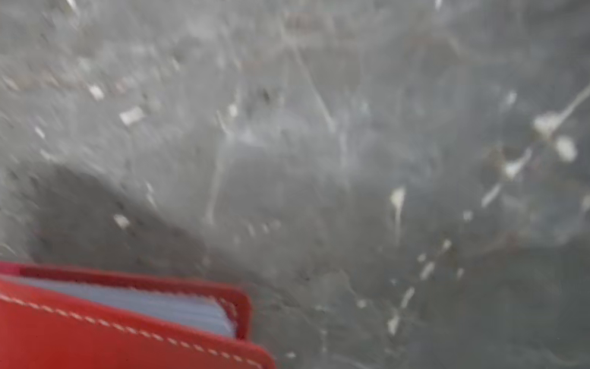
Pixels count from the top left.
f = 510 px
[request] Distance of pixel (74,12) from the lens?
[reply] 136 mm
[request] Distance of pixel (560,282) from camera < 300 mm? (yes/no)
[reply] yes
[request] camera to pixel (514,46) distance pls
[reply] 137 mm
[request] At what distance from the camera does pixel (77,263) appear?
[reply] 129 mm
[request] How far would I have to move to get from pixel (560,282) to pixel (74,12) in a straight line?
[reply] 129 mm
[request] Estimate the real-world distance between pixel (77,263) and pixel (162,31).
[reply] 61 mm
